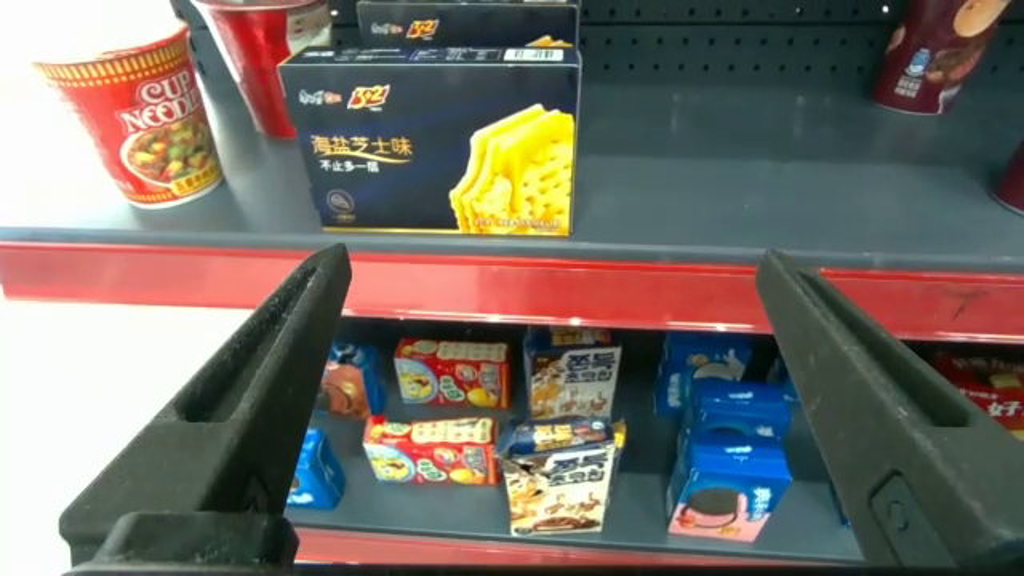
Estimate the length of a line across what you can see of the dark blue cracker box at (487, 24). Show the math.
Physical span: about 16.0 cm
Edge pixels: (359, 24), (578, 24)
Span in the image = 578 - 359 = 219 px
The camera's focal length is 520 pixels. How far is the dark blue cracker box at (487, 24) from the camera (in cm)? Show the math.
Depth = focal length * physical span / span in the image = 520 * 16.0 / 219 = 38.0 cm
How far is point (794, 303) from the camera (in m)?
0.11
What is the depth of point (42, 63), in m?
0.30
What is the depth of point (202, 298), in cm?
34.9
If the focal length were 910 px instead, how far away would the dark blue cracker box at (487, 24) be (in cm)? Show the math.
Depth = focal length * physical span / span in the image = 910 * 16.0 / 219 = 66.5 cm
